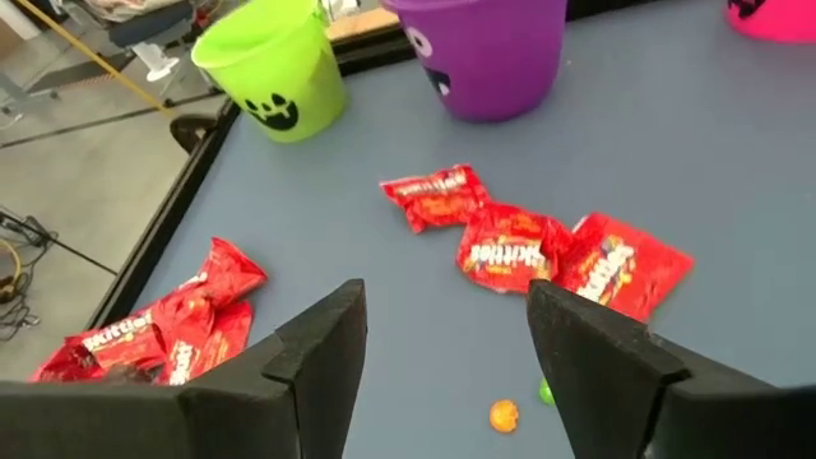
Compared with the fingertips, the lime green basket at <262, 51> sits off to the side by 154 mm left.
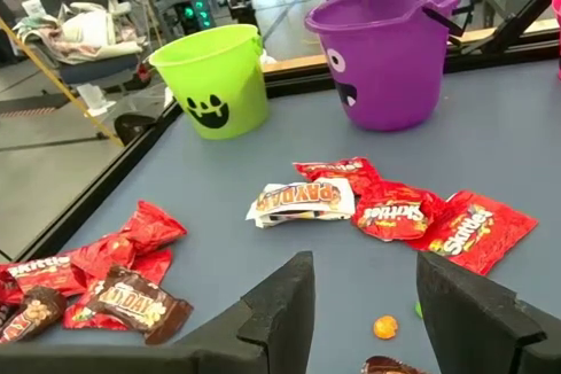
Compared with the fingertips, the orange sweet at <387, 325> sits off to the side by 26 mm right.
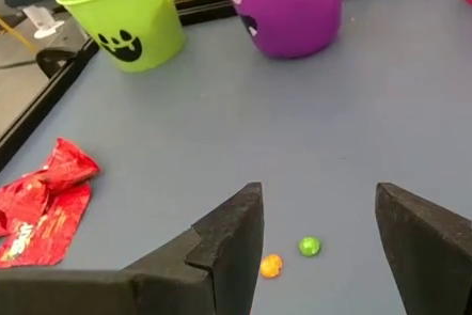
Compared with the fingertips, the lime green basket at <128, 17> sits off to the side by 217 mm left.
